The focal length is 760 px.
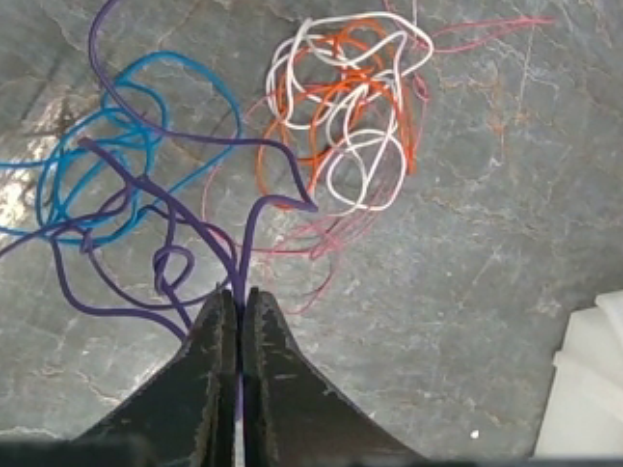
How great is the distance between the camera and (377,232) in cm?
40.6

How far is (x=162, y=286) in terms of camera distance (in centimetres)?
34.3

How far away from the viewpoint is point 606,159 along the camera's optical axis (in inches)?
18.88

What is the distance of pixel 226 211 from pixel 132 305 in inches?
2.44

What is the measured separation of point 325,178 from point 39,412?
6.87 inches

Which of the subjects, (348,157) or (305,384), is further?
(348,157)

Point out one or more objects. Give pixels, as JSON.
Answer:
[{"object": "blue cable", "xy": [107, 143]}, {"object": "purple cable", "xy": [130, 288]}]

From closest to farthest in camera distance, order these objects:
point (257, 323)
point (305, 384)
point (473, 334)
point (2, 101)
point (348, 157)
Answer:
point (305, 384) < point (257, 323) < point (2, 101) < point (348, 157) < point (473, 334)

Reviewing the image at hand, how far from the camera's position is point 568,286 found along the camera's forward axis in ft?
1.672

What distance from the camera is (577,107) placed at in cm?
44.8

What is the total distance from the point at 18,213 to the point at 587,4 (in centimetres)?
31.9

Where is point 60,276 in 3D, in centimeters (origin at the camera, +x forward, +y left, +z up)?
(32.2, 10.9, -1.9)

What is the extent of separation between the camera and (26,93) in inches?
11.24

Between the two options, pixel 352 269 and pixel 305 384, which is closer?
pixel 305 384

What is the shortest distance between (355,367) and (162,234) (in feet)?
0.504

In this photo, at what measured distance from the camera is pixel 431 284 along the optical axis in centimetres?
44.3

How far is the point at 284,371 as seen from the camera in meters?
0.104

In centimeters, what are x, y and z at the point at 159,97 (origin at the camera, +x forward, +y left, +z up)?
(31.5, 6.5, 5.7)
